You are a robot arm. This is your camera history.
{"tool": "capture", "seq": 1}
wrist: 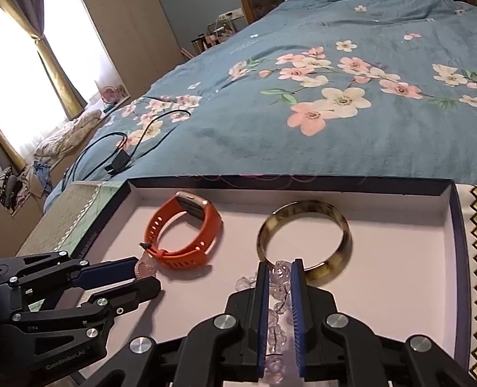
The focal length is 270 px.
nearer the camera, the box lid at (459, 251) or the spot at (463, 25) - The box lid at (459, 251).
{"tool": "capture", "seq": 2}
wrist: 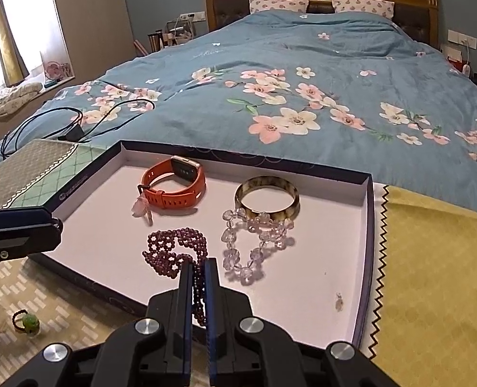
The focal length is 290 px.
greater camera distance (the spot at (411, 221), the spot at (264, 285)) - The spot at (411, 221).
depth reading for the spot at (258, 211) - 11 inches.
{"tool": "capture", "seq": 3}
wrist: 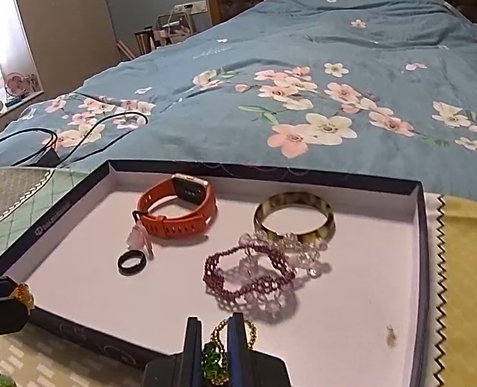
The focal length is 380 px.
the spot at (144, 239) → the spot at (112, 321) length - 3 inches.
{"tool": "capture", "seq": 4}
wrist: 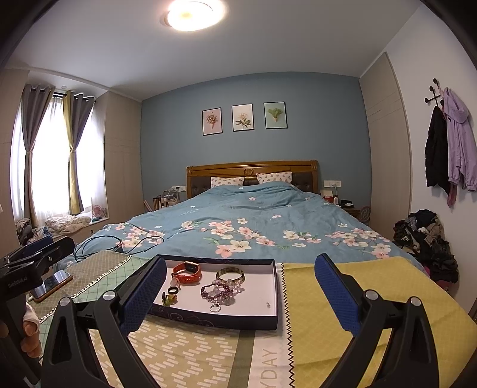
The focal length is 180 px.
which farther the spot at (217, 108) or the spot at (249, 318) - The spot at (217, 108).
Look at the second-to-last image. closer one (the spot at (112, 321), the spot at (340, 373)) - The spot at (340, 373).
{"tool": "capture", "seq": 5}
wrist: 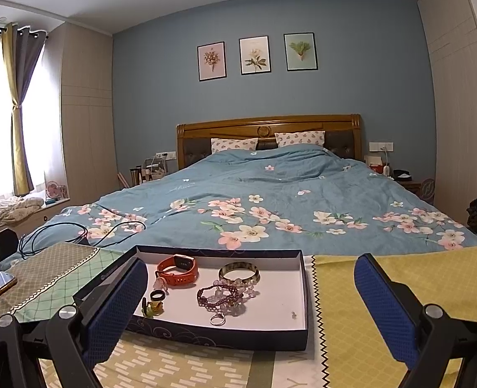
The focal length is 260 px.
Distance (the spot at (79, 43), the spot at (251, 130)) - 86 inches.
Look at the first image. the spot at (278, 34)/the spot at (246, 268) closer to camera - The spot at (246, 268).
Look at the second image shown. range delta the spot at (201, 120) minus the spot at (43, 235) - 16 inches.
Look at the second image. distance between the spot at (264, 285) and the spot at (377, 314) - 3 inches.
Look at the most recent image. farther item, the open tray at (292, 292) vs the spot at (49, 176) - The spot at (49, 176).
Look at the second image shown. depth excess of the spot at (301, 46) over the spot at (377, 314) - 38 inches.
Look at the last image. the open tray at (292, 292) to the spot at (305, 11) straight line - 104 inches.
